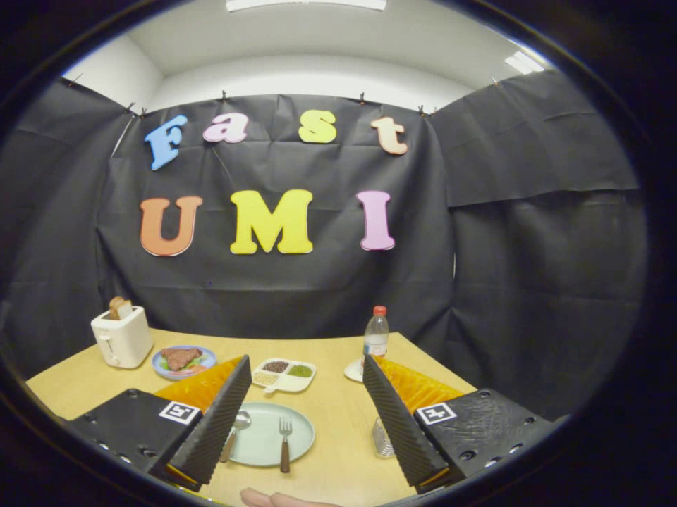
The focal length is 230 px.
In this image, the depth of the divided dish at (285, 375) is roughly 49.5 centimeters.
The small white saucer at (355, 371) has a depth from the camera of 54.3 centimeters.
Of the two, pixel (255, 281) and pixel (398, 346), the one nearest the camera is pixel (398, 346).
